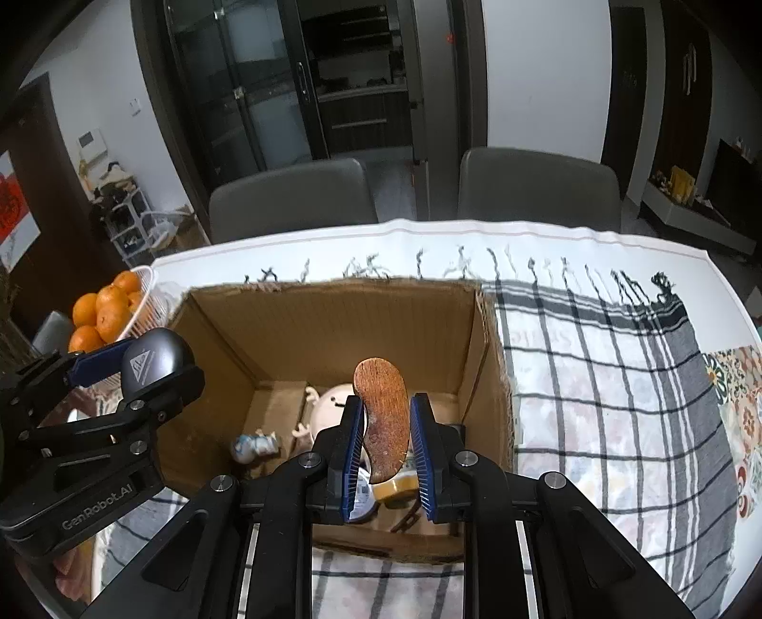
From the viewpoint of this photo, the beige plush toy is 24.1 cm away.
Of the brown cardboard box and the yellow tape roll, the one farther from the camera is the brown cardboard box.
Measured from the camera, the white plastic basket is 37.1 cm away.
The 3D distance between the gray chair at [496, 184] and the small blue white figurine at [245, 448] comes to 55.3 cm.
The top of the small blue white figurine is 3.2 cm above the table.
